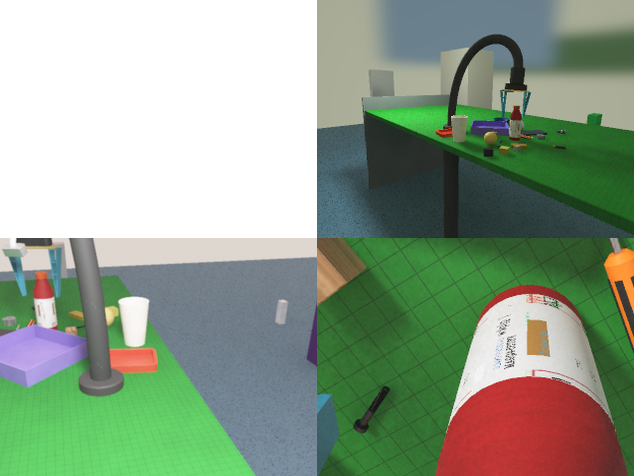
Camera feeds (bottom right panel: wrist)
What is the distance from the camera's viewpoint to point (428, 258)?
0.725 ft

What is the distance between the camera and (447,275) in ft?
0.732

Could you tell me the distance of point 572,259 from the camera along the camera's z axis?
0.214 metres

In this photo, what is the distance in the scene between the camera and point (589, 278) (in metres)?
0.217

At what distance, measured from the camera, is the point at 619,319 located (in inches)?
8.79

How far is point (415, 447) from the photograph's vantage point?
26.4cm

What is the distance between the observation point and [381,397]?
24.7 cm
